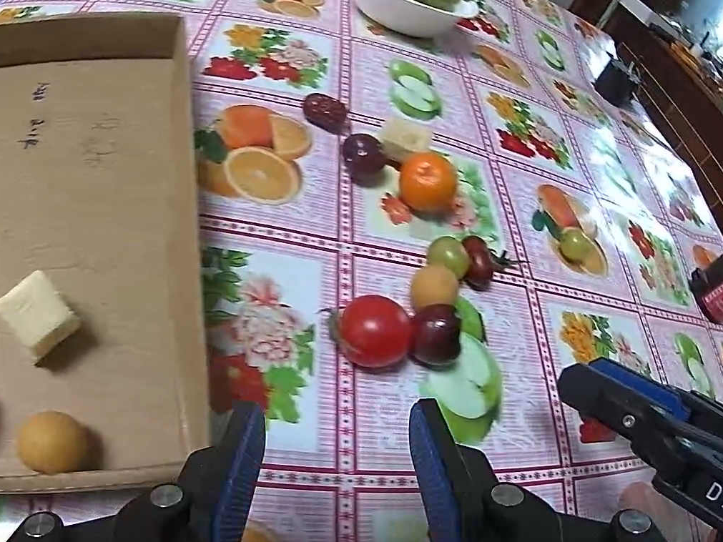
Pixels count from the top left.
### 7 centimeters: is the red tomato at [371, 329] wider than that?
no

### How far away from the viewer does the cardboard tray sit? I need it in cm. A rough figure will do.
21

